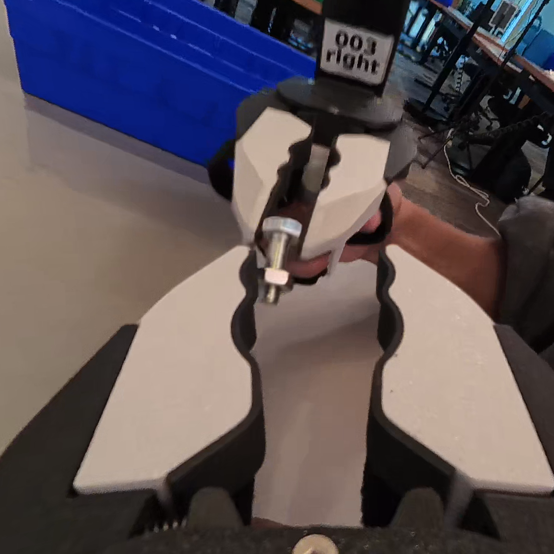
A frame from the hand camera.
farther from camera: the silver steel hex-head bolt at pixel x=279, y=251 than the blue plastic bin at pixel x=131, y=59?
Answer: No
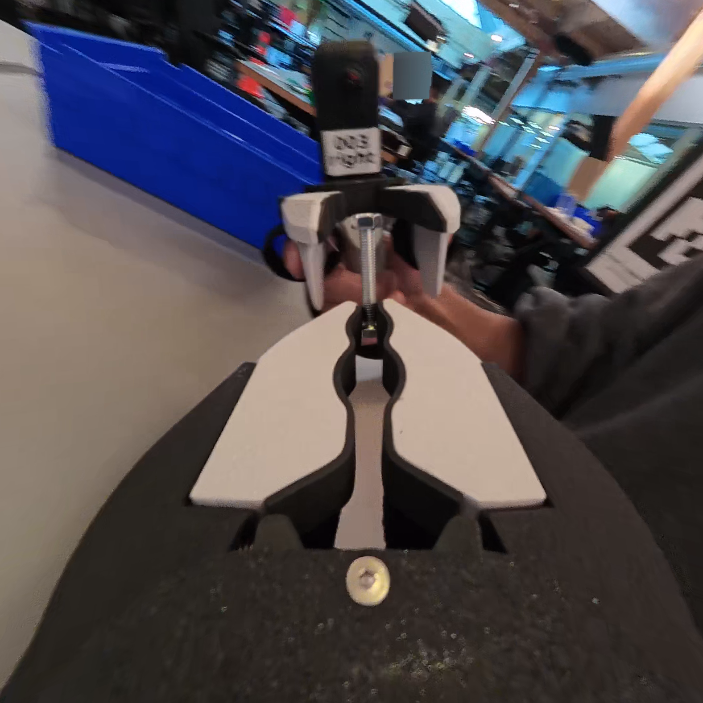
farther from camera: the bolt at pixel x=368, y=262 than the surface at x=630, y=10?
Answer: No
